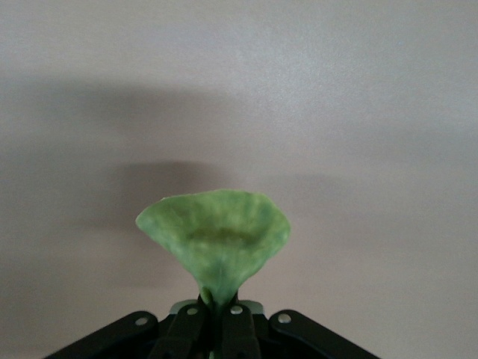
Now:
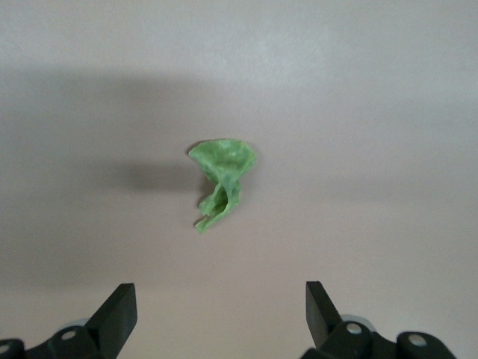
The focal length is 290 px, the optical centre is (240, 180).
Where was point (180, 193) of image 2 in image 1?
hidden
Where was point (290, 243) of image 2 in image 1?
[333, 287]
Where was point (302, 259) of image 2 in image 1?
[347, 310]
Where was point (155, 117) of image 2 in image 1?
[164, 103]
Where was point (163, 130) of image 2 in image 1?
[174, 123]
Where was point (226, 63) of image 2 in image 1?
[270, 32]
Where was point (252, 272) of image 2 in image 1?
hidden
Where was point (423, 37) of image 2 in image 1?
out of view
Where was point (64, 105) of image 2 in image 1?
[34, 79]
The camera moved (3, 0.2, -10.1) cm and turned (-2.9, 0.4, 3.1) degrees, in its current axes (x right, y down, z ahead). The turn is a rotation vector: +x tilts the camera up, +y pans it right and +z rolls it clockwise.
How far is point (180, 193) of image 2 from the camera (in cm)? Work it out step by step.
In image 1: hidden, so can't triangulate
Estimated depth ~ 36.0 cm
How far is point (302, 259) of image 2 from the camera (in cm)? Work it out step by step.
In image 1: (347, 310)
Lens distortion: small
With the camera's turn undone = (347, 310) rotated by (2.9, -0.4, -3.1) degrees = (349, 287)
Shift in x = 349 - 302 = 47 px
Pixels from centre = 349 - 240 = 109 px
Depth = (focal length * move right - pixels from centre * move ahead) / shift = (290 * 3 - 109 * (-10.1)) / 47 = (870 - (-1100.9)) / 47 = 1970.9 / 47 = 41.9 cm
